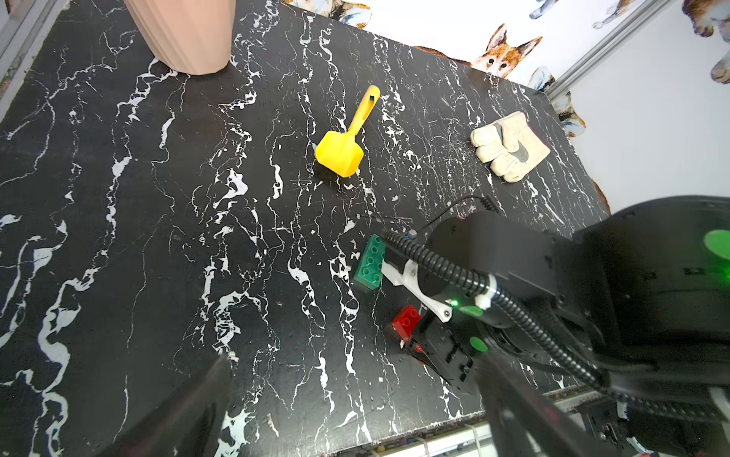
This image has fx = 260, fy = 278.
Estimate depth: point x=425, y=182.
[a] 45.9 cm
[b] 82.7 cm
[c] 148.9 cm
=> a
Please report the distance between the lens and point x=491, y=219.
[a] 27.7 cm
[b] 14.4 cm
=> b
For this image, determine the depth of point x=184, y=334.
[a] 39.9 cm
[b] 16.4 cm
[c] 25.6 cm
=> c
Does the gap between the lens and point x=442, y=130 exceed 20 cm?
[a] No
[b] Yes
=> b
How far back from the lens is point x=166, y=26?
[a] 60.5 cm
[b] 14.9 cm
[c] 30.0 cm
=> c
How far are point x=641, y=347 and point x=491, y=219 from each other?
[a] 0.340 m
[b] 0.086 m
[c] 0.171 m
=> b
